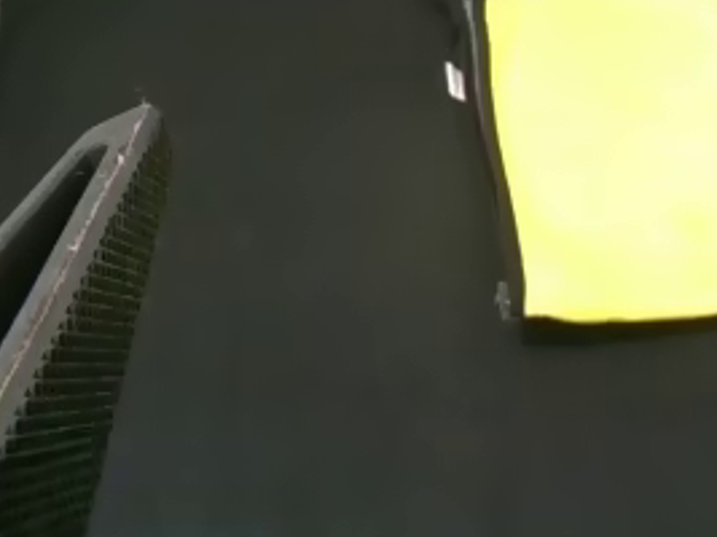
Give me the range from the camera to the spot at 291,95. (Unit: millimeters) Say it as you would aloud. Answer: Six hundred eight millimetres.
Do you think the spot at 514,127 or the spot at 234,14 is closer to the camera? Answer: The spot at 514,127.
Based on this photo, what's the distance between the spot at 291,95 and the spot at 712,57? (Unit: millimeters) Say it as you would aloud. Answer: Two hundred ninety millimetres.
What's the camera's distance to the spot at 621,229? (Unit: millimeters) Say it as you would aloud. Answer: Four hundred ninety-seven millimetres.
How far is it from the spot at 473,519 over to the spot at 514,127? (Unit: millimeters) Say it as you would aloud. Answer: Two hundred fifty millimetres.
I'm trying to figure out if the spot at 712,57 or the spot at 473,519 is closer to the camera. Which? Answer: The spot at 473,519.
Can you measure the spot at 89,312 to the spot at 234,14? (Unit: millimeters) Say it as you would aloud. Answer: Six hundred three millimetres.
